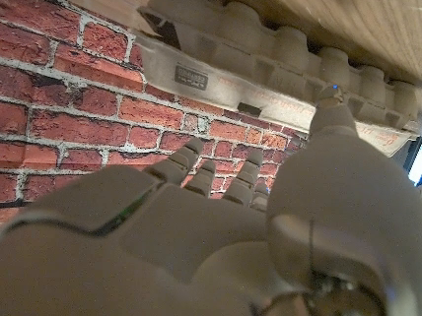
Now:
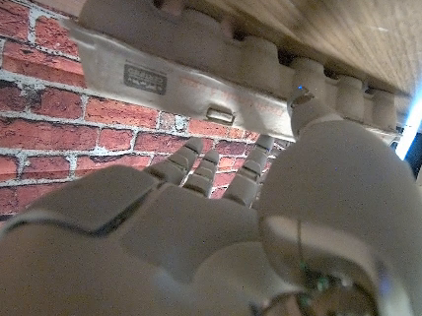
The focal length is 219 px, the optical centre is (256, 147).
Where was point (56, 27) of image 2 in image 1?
[101, 31]
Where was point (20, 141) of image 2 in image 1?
[62, 133]
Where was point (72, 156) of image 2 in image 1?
[105, 150]
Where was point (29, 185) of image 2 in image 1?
[66, 175]
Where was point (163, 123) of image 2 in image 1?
[187, 124]
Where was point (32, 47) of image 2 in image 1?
[79, 49]
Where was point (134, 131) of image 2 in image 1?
[160, 130]
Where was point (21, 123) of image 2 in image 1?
[64, 117]
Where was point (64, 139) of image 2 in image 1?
[99, 134]
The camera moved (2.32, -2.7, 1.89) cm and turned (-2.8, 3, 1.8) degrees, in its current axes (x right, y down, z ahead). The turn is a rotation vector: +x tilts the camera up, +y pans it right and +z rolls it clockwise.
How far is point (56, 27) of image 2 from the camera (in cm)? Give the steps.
Same point in image 1: (101, 31)
Lens distortion: small, but non-square pixels can throw off triangulation
Estimated depth ≈ 45.0 cm
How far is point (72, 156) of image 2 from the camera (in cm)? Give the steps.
Same point in image 1: (105, 150)
Lens distortion: small
With the camera's turn undone = (105, 150) rotated by (2.8, -3, -1.8) degrees = (87, 144)
Shift in x = 87 - 72 = 15 px
Pixels from centre = 87 - 256 = -169 px
Depth = (focal length * move right - pixels from centre * move ahead) / shift = (219 * 2.32 - (-169) * 1.89) / 15 = (508.08 - (-319.41)) / 15 = 827.49 / 15 = 55.2 cm
